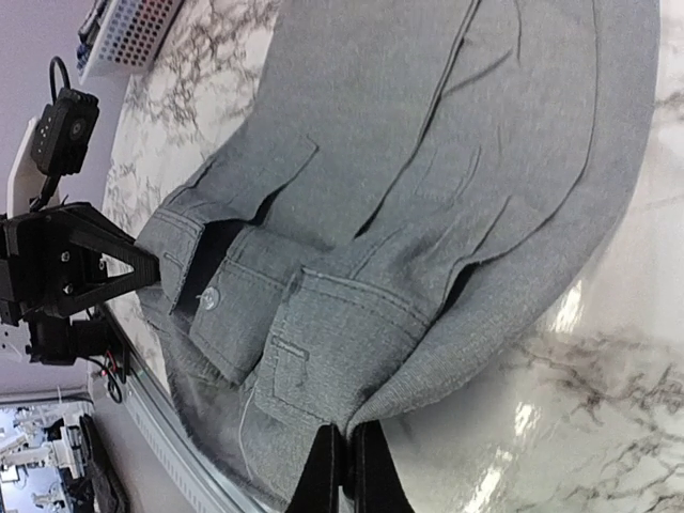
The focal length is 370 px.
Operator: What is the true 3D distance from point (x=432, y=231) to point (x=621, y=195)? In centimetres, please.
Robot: The 3D distance between point (x=432, y=231) and point (x=621, y=195) comes to 8.5 cm.
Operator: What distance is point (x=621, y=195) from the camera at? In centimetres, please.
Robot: Along the camera's viewing axis, point (x=621, y=195) is 11.5 cm out.
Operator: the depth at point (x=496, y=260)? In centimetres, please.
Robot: In this image, the depth of point (x=496, y=260) is roughly 14.2 cm.
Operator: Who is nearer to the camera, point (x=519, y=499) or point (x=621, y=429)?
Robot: Comparing point (x=519, y=499) and point (x=621, y=429), the smaller distance from the camera belongs to point (x=621, y=429).
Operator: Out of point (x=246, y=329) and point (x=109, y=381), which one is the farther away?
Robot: For point (x=246, y=329) versus point (x=109, y=381), the deeper object is point (x=109, y=381).
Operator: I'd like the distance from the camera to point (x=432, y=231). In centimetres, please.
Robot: From the lens, point (x=432, y=231) is about 15.9 cm away.
